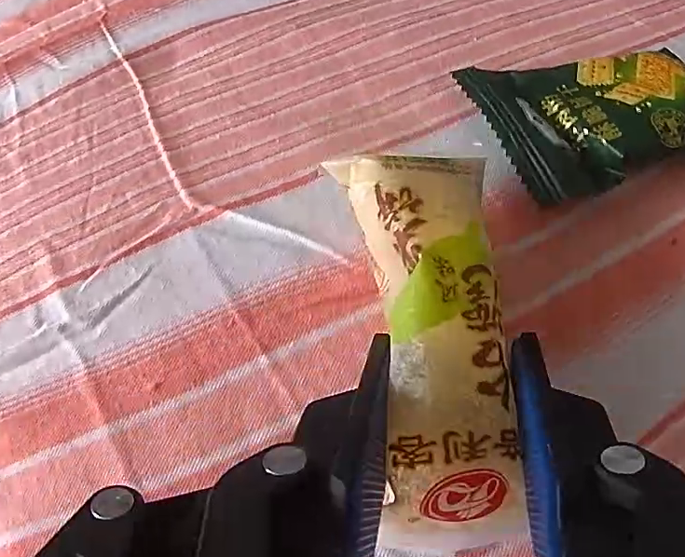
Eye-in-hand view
1. Tell me if pixel (125, 143) is beyond 7 centimeters from the camera. Return a boolean.
true
2. I'm wondering how far pixel (295, 160) is from pixel (508, 419). Answer in centimetres. Roughly is fine.
around 10 centimeters
3. Point to an orange-and-white striped cloth, then give the depth in centimetres.
(87, 249), 16 centimeters
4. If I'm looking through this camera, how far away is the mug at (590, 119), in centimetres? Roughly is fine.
can't see any mug
